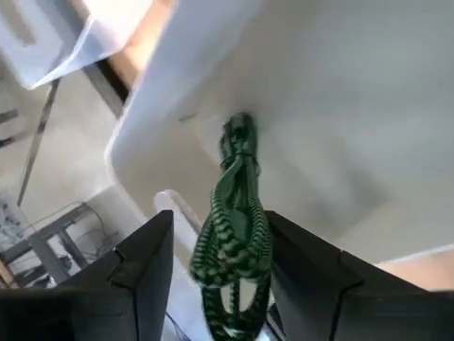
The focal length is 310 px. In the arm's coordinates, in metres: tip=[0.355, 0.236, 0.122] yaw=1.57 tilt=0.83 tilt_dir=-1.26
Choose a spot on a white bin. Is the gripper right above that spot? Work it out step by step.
White bin: pixel (50, 36)
Where the gripper would land: (349, 137)
Error right in the picture ≈ -0.215 m
Error up in the picture ≈ 0.036 m
Picture right, in the arm's axes = (cos(yaw), sin(yaw)) = (cos(1.57), sin(1.57)) = (0.001, 1.000)
Picture up, in the arm's axes = (-sin(yaw), cos(yaw)) = (-1.000, 0.001)
Move = error right · picture right + error up · picture up = -0.215 · (0.001, 1.000) + 0.036 · (-1.000, 0.001) = (-0.036, -0.215) m
Goal = tip + move = (0.355, 0.236) + (-0.036, -0.215) = (0.319, 0.021) m
Distance to move = √((-0.036)² + (-0.215)²) = 0.218 m
Lined up (within 0.02 m)? 0.218 ≥ 0.02, so no
